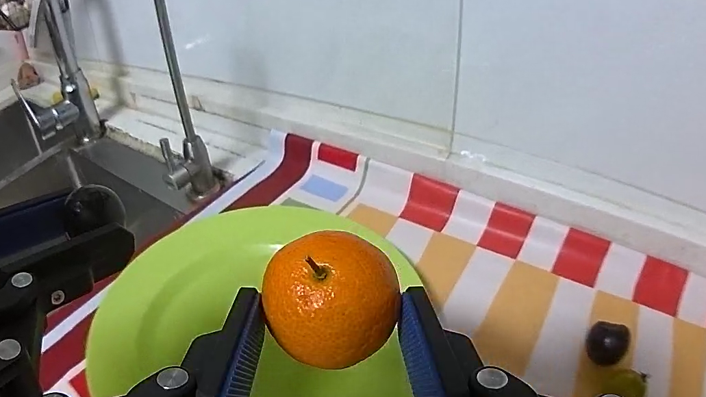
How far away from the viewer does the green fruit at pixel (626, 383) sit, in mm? 179
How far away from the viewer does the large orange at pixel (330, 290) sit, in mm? 101
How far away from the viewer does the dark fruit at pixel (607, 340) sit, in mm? 206
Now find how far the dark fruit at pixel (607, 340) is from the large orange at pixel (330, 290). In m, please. 0.212
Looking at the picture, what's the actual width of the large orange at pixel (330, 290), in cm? 3.7
